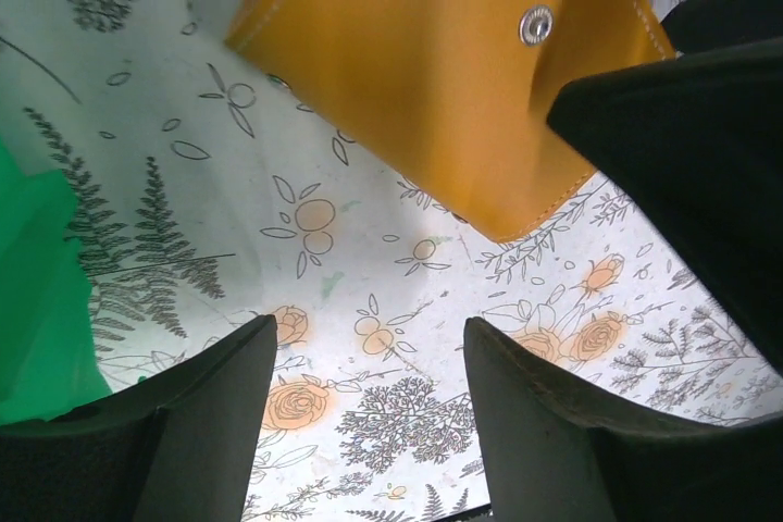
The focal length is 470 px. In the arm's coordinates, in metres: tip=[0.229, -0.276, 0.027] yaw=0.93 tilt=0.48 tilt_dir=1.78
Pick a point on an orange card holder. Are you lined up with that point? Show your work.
Orange card holder: pixel (434, 76)
Where the gripper would land: (351, 289)
Offset right in the image ~ 0.015 m
Offset up in the image ~ 0.074 m
Image right, in the arm's axes = (cos(yaw), sin(yaw)) = (cos(0.93), sin(0.93)) = (0.598, 0.802)
Image up, in the arm's axes = (-sin(yaw), cos(yaw)) = (-0.802, 0.598)
Move = offset right * image right + offset up * image up = 0.015 * (0.598, 0.802) + 0.074 * (-0.802, 0.598) = (-0.050, 0.056) m
New position = tip + move = (0.229, -0.276) + (-0.050, 0.056) = (0.179, -0.220) m
Length of the move = sqrt((-0.050)**2 + 0.056**2) = 0.075 m
Lined up (within 0.02 m)? 0.075 >= 0.02, so no
